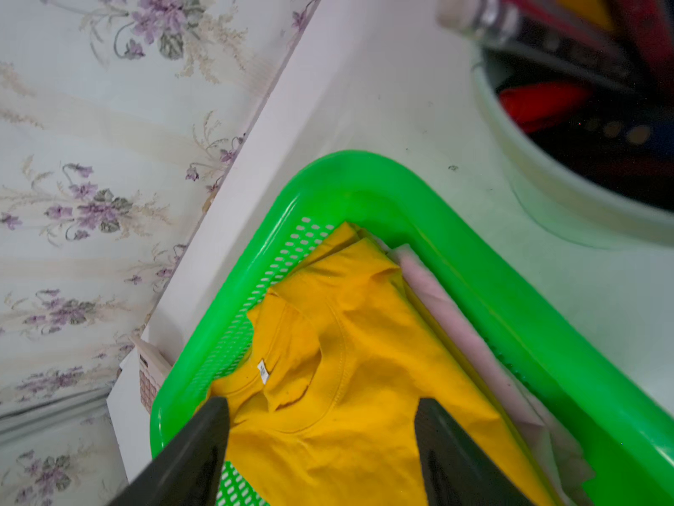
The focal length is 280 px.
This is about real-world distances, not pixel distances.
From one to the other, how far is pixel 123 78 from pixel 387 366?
0.34 meters

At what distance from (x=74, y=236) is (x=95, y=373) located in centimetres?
41.0

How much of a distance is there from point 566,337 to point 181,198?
43.6 centimetres

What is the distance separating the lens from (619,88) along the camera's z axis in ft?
0.32

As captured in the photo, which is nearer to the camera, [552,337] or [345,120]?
[552,337]

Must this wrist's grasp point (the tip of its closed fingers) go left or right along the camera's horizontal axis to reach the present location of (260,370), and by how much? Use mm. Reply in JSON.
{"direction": "left", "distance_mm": 57}

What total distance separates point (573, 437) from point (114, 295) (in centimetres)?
59.3

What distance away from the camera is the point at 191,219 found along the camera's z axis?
1.279 ft

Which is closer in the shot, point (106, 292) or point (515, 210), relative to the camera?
point (515, 210)

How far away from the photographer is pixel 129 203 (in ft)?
1.17

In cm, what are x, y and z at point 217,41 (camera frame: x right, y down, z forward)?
(-12.7, -20.8, 28.9)

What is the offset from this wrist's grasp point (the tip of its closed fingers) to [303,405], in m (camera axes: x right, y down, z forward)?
(-0.018, 0.055, 0.113)

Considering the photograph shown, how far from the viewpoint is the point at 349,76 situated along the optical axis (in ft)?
0.85

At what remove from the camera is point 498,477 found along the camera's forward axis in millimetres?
66

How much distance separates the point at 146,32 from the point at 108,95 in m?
0.07

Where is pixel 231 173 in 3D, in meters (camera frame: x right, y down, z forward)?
(-0.132, -0.092, 0.344)

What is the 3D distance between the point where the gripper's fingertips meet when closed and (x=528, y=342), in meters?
0.09

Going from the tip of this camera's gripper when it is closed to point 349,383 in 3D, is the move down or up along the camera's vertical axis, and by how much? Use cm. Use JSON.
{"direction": "down", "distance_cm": 3.3}

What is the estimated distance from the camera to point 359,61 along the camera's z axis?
0.25 metres

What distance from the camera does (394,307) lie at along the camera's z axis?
0.19 m

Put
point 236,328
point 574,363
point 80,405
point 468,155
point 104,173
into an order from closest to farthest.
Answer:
point 574,363
point 468,155
point 236,328
point 104,173
point 80,405

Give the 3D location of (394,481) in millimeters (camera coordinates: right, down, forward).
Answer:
(36, 136, 185)

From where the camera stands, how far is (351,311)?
0.651ft

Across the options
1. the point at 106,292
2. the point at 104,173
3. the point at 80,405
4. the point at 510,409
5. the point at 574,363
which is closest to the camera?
the point at 574,363

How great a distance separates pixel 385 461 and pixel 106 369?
2.284 ft

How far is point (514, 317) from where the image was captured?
119mm

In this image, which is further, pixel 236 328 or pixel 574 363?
pixel 236 328
